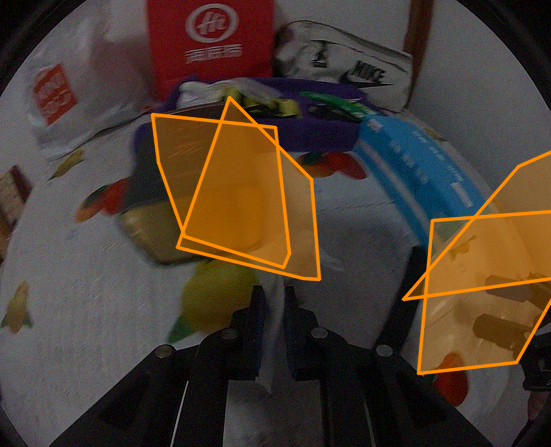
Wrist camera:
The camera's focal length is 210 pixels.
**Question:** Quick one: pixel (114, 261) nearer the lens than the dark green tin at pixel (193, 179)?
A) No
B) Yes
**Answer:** A

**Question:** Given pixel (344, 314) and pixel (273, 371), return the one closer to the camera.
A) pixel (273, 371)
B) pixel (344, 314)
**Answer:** A

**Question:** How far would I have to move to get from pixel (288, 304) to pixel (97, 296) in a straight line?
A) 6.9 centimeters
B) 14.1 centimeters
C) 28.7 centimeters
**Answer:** B

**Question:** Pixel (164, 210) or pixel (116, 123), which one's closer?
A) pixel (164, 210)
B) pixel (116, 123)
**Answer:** A

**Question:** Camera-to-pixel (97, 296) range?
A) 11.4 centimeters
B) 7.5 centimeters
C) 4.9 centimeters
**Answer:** A

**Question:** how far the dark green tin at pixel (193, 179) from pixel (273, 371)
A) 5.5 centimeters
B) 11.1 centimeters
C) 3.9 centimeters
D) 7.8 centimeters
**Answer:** B

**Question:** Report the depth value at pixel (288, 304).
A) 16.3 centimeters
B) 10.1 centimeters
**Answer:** B

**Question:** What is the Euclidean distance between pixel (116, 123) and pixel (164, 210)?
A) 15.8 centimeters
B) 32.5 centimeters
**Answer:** B

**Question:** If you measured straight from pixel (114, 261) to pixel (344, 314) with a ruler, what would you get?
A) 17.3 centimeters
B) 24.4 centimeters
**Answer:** A

